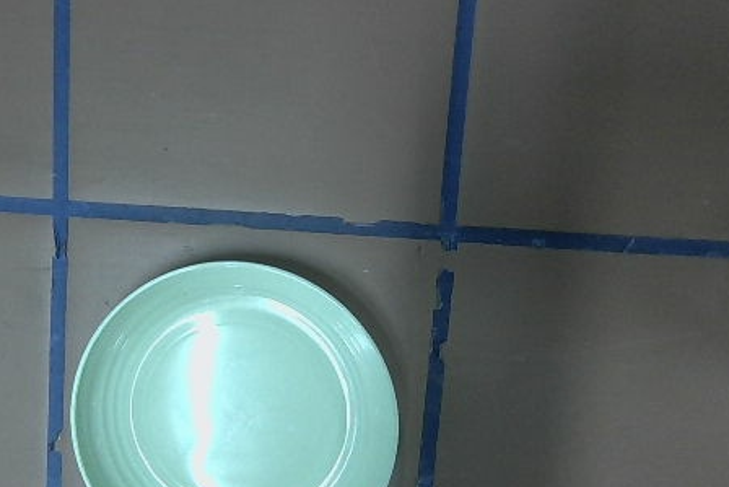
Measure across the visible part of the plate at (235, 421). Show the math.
True size ≈ 20.4 cm
Edge pixels: (72, 421), (397, 421)
Apparent size = 397 − 72 = 325 px
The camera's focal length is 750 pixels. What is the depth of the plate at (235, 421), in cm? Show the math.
Depth = focal length × true size ÷ apparent size = 750 × 20.4 ÷ 325 = 47.1 cm
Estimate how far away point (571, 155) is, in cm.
44.3
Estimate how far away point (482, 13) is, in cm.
43.6
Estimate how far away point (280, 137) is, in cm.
45.8
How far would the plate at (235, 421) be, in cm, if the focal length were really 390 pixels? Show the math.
Depth = focal length × true size ÷ apparent size = 390 × 20.4 ÷ 325 = 24.5 cm
